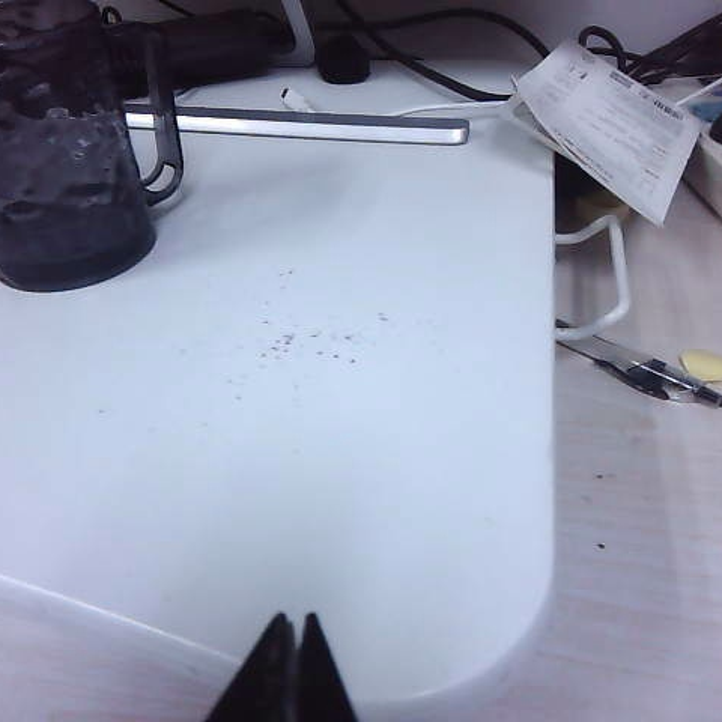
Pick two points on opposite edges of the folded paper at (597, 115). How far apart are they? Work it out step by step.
Actual span ≈ 10.5 cm
Endpoints: (533, 69), (681, 175)
Span in the image = √((681 − 533)² + (175 − 69)²) = 182 px
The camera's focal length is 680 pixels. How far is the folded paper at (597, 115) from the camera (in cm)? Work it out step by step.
Depth = focal length × actual span ÷ span in the image = 680 × 10.5 ÷ 182 = 39.2 cm
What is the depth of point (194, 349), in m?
0.256
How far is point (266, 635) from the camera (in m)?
0.088
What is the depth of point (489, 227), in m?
0.317
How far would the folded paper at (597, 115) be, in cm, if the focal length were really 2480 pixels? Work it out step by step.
Depth = focal length × actual span ÷ span in the image = 2480 × 10.5 ÷ 182 = 143.1 cm
